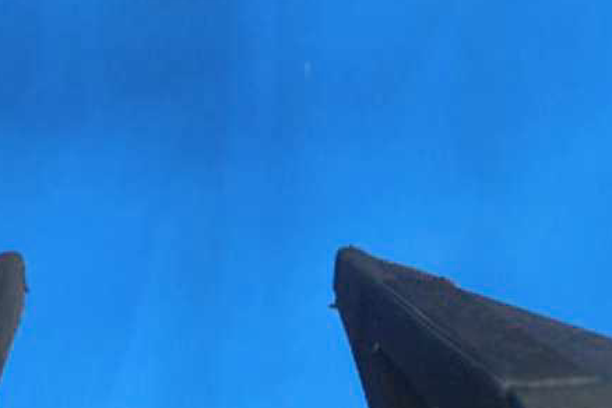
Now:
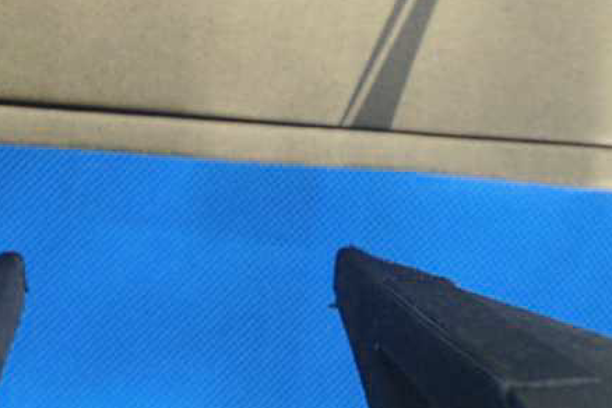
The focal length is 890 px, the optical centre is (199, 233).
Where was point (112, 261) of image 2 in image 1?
[78, 33]
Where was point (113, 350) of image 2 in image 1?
[81, 105]
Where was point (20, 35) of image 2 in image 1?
out of view
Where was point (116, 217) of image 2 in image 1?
out of view
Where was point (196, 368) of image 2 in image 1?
[148, 118]
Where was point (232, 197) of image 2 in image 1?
out of view
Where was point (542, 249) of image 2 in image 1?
[419, 12]
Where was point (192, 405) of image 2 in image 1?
[146, 150]
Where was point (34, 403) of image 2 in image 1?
[19, 152]
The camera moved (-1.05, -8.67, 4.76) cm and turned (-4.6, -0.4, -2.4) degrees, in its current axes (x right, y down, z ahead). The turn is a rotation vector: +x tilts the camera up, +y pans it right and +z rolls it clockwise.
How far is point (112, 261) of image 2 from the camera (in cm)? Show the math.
In image 1: (78, 33)
Lens distortion: small
Without the rotation = (78, 33) rotated by (4.6, 0.4, 2.4) degrees = (92, -48)
Disparity in y = -48 - 261 = -309 px
Pixels from centre = -48 - 233 = -281 px
Depth = (focal length * move down - pixels from centre * move ahead) / disparity = (890 * (-8.67) - (-281) * 4.76) / (-309) = (-7716.3 - (-1337.56)) / (-309) = -6378.74 / (-309) = 20.6 cm
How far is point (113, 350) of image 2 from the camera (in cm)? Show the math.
In image 1: (81, 105)
Lens distortion: small
Without the rotation = (81, 105) rotated by (4.6, 0.4, 2.4) degrees = (93, 26)
Disparity in y = 26 - 350 = -324 px
Pixels from centre = 26 - 233 = -207 px
Depth = (focal length * move down - pixels from centre * move ahead) / disparity = (890 * (-8.67) - (-207) * 4.76) / (-324) = (-7716.3 - (-985.32)) / (-324) = -6730.98 / (-324) = 20.8 cm
